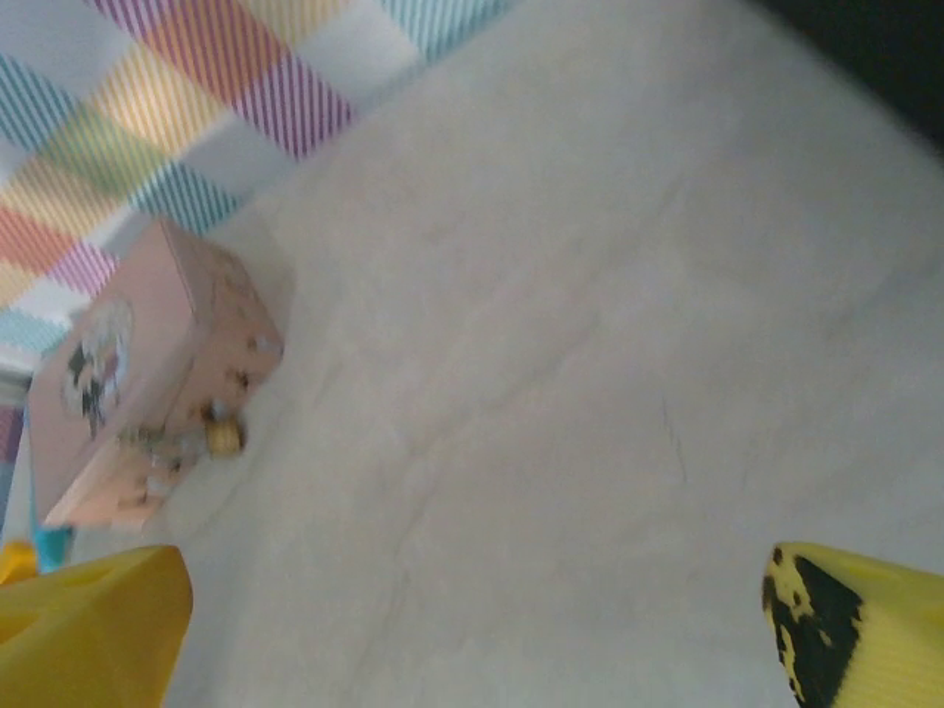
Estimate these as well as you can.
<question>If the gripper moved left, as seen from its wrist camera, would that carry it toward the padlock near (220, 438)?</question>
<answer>yes</answer>
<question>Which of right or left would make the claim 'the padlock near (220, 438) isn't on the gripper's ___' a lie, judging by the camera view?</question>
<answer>left</answer>
